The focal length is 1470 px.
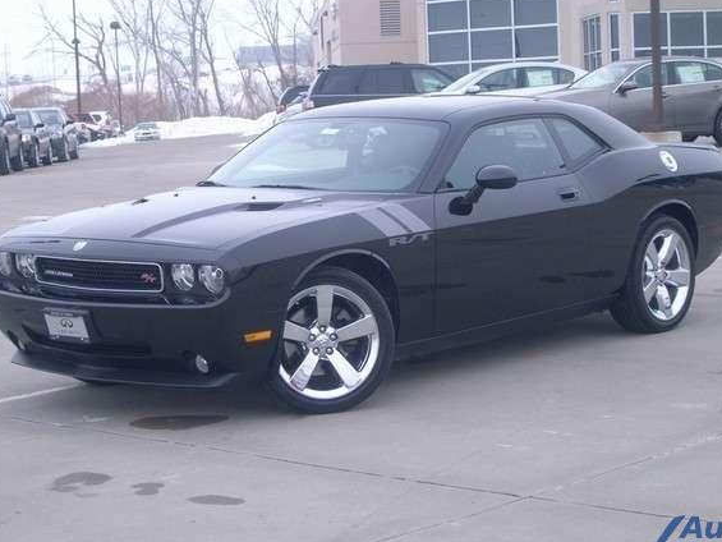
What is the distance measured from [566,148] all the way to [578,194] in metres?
0.34

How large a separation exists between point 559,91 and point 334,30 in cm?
4351

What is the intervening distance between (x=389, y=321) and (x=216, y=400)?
3.32 ft

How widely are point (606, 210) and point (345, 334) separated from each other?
2104 mm

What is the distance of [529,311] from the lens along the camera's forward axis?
7879 millimetres

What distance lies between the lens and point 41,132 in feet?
124

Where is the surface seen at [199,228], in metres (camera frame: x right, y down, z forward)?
(-0.75, -0.20, 6.82)

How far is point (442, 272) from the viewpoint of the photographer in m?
7.35

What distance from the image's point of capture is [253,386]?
7.61m

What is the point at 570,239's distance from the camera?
809cm

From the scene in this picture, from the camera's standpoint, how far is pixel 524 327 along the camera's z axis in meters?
7.91

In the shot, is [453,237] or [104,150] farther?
[104,150]

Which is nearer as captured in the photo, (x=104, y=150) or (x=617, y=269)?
(x=617, y=269)

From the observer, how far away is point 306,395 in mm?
6852

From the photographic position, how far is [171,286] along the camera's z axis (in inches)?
258

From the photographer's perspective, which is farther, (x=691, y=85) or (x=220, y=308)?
(x=691, y=85)

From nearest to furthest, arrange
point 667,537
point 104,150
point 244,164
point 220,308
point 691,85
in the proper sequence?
point 667,537 < point 220,308 < point 244,164 < point 691,85 < point 104,150

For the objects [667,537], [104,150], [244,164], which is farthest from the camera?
[104,150]

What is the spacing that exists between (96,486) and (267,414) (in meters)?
1.35

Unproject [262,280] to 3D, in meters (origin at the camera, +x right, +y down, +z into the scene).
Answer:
(-0.44, 0.04, 6.56)

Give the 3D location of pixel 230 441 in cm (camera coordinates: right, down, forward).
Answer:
(-58, 75, 649)

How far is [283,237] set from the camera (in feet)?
22.0

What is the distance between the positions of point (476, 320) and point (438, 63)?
1974 inches
